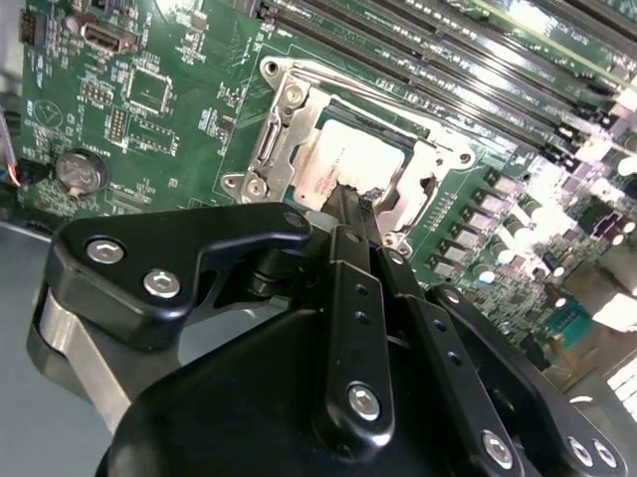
Question: What's the camera depth reading for the spot at pixel <424, 438>? Use centimeters.
Answer: approximately 7.1cm

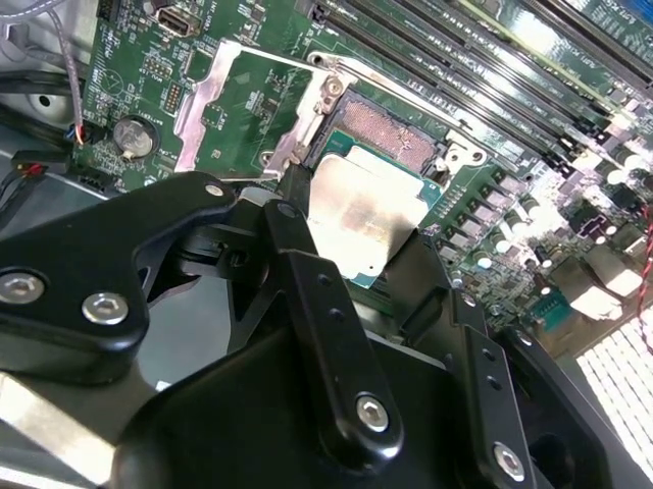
Question: What's the camera depth reading for the spot at pixel <115, 285>? Use centimeters.
Answer: approximately 6.6cm

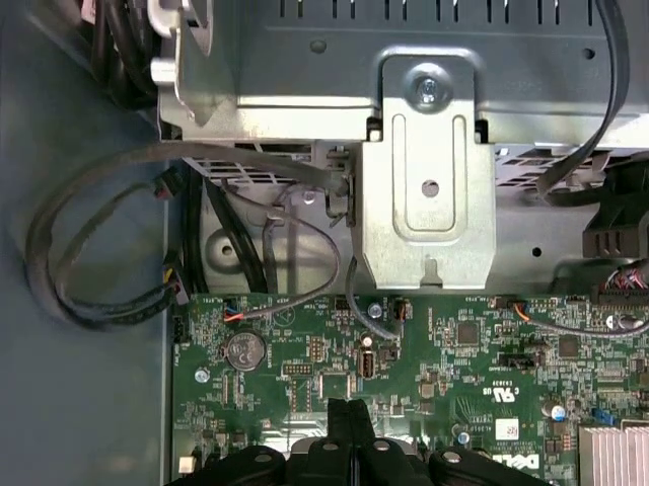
Question: What's the camera depth reading for the spot at pixel <71, 95>? Use centimeters.
Answer: approximately 13.2cm

